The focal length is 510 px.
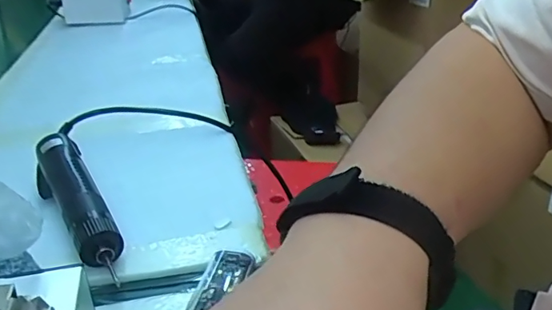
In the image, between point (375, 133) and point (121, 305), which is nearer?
point (375, 133)

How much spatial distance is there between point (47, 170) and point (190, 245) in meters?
0.167

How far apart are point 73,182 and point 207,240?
0.421ft

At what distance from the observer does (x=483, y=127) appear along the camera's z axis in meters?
0.293

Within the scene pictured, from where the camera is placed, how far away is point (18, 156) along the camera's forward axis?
2.031 ft

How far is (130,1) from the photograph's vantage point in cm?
132.3

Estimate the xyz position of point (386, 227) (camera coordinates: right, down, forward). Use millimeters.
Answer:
(43, 28, 197)

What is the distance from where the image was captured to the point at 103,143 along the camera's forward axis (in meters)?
0.598

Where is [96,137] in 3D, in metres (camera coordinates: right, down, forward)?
(-0.212, -0.020, 0.599)

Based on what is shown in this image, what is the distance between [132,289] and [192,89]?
1.514 ft

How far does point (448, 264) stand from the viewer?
0.720 feet

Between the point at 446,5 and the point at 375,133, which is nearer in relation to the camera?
the point at 375,133

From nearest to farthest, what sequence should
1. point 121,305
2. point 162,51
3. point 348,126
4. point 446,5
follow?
point 121,305
point 162,51
point 446,5
point 348,126

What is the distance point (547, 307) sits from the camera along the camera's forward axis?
0.381m

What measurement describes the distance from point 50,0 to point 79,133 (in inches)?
31.72

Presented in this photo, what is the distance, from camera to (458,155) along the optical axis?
11.58 inches

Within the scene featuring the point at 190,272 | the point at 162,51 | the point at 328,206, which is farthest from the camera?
the point at 162,51

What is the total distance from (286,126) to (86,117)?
1014 millimetres

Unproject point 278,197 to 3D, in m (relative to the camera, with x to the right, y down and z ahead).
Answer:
(0.004, 0.075, 0.890)

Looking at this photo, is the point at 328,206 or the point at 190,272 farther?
the point at 190,272

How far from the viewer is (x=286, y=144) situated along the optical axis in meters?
1.689

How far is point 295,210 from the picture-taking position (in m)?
0.223

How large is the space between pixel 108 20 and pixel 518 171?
3.675ft
